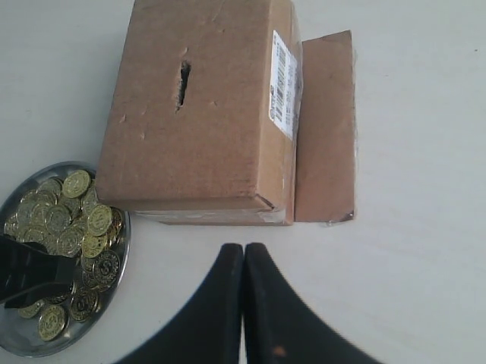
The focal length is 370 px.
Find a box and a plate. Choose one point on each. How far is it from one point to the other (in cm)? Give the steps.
Box: at (198, 114), depth ≈ 27.4 cm
Plate: at (122, 251), depth ≈ 37.3 cm
Offset in the image plane ≈ 15.0 cm
Depth offset = 37.3 - 27.4 = 9.9 cm
Straight-line distance = √(offset in the image plane² + depth offset²) = √(15.0² + 9.9²) = 18.0 cm
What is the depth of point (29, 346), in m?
0.372
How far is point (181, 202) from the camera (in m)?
0.260
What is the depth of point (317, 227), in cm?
32.0
